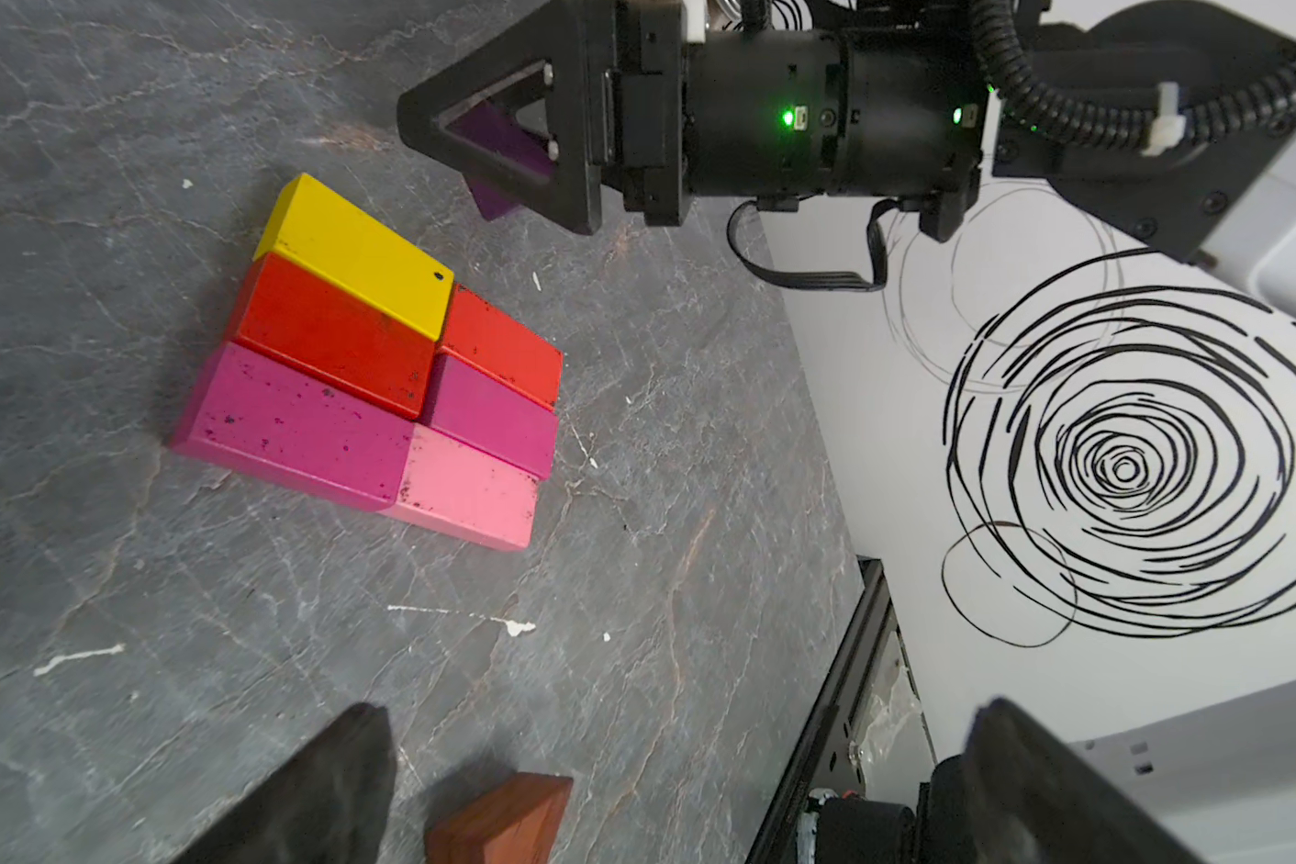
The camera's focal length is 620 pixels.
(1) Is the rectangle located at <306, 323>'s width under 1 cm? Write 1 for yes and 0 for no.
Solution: 0
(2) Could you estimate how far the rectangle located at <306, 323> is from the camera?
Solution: 19.1 cm from the camera.
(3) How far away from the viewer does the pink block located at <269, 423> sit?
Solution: It's about 17.6 cm away.
